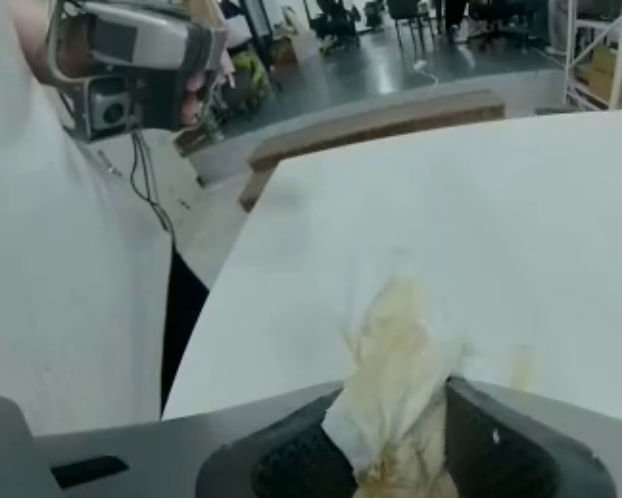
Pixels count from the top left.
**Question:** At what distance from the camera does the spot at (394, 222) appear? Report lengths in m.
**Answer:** around 0.184m

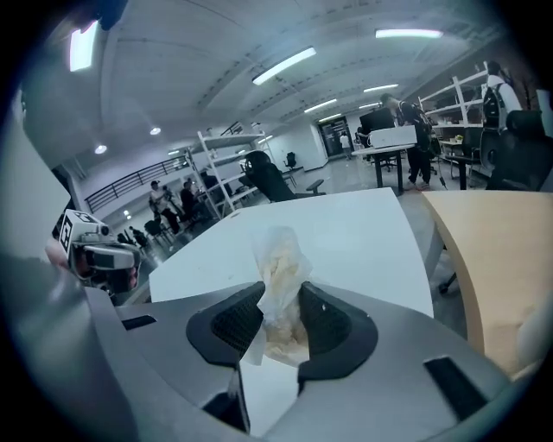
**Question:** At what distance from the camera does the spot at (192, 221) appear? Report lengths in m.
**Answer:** around 3.294m

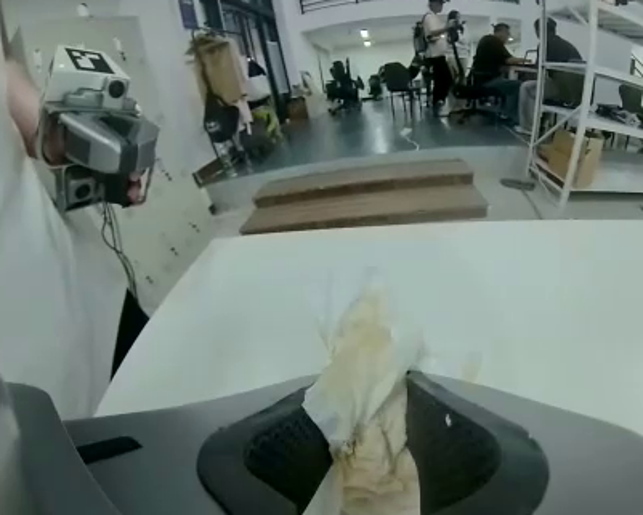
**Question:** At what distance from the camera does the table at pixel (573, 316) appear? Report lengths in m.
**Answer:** around 0.091m

